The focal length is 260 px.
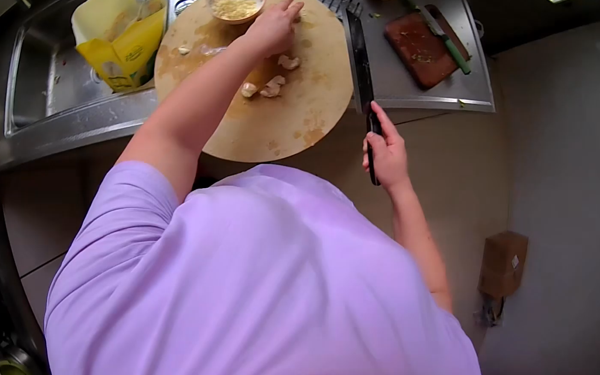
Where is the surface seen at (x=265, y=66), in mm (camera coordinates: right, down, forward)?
(-63, -230, 463)

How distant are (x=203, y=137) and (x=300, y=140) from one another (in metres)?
0.232

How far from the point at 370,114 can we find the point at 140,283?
15.56 inches

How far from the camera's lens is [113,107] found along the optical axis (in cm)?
47.3

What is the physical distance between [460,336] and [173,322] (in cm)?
27.4

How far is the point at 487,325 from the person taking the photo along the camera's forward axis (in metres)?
1.643

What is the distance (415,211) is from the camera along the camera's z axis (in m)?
0.390

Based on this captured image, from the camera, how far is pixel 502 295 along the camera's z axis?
1.566m

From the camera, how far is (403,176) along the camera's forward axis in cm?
39.6

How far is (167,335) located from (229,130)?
396 mm

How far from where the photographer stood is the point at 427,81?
56.5cm

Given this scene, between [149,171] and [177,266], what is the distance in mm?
96

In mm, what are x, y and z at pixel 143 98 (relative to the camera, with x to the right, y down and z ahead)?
(-343, -198, 485)

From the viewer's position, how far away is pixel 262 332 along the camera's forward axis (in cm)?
14.8

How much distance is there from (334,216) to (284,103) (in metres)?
0.259

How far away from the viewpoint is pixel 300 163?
1.246 m

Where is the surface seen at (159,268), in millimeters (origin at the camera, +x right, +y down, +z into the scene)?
(-91, 53, 149)

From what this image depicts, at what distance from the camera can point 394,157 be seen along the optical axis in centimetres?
39.3
